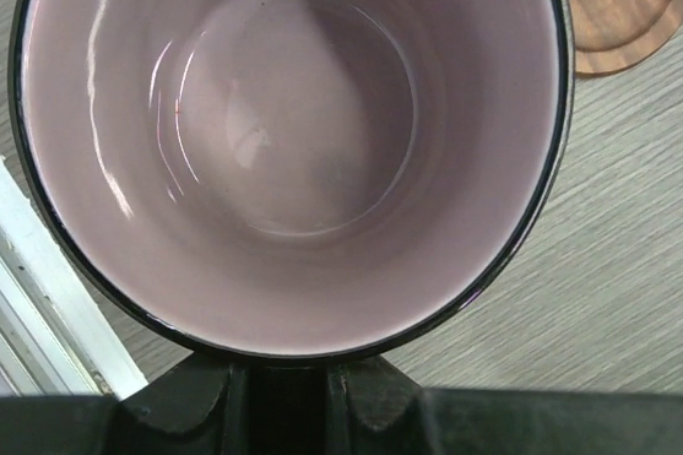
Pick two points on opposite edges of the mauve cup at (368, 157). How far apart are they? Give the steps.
Physical size ~ 9.2 cm
Endpoints: (22, 157), (558, 157)
Apparent size = 558 - 22 = 536 px
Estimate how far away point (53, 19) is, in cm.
9.3
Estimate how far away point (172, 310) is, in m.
0.099
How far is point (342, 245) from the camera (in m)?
0.128
